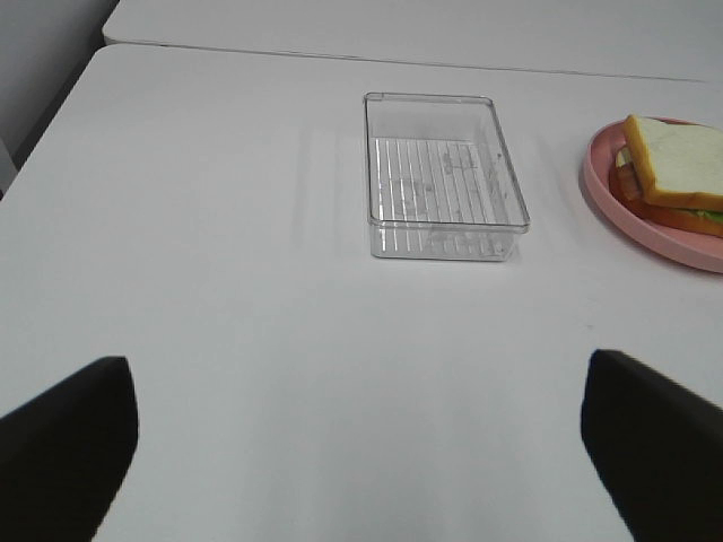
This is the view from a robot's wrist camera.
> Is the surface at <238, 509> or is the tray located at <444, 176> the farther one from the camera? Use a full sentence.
Comparing the surface at <238, 509> with the tray located at <444, 176>, the object at greater depth is the tray located at <444, 176>.
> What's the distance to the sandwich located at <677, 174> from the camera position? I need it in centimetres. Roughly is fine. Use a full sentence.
Along the camera's viewing axis, the sandwich located at <677, 174> is 50 centimetres out.
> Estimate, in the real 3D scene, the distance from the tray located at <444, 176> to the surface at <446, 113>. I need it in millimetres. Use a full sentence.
The estimated distance from the surface at <446, 113> to the tray located at <444, 176> is 72 millimetres.
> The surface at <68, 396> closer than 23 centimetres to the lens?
yes
